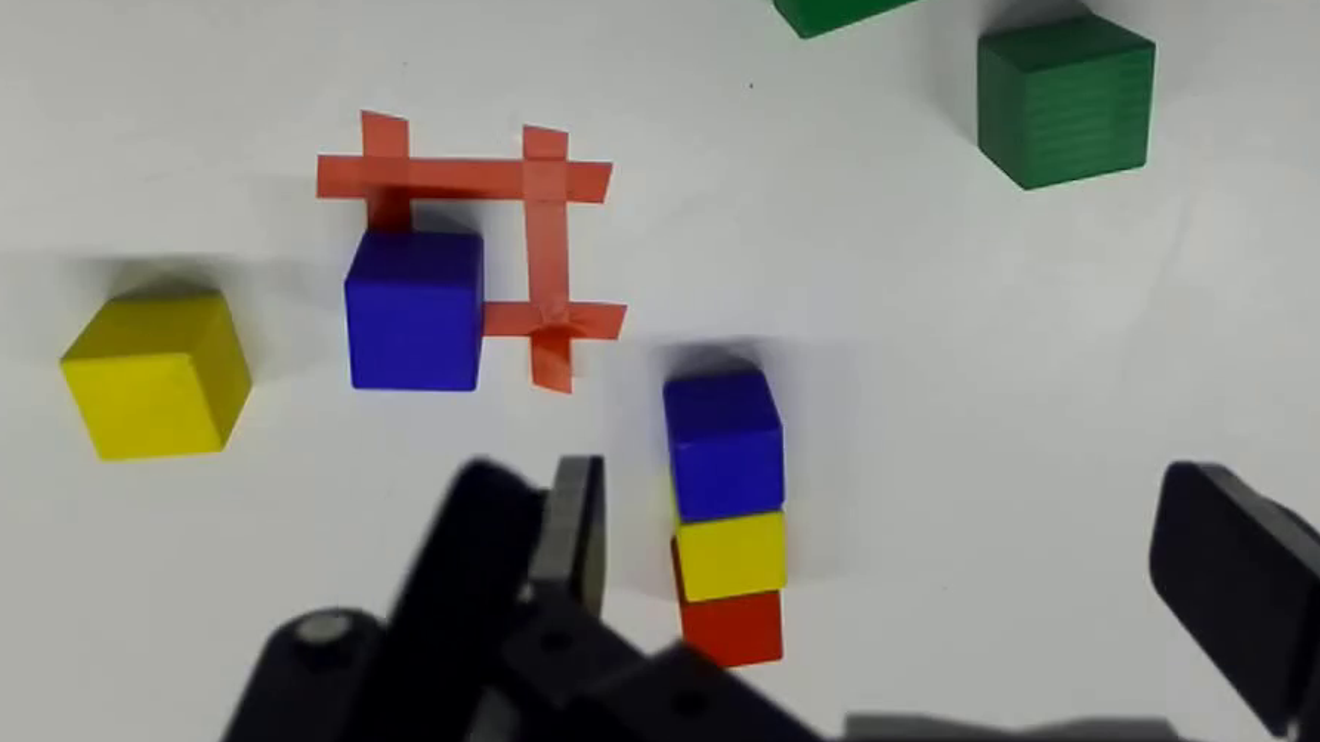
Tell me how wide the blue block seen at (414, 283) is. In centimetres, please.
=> 5.1 centimetres
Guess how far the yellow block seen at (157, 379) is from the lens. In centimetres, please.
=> 39.6 centimetres
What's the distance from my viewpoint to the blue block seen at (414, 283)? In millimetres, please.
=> 388 millimetres
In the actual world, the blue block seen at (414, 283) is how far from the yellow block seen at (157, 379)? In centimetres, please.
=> 11.0 centimetres
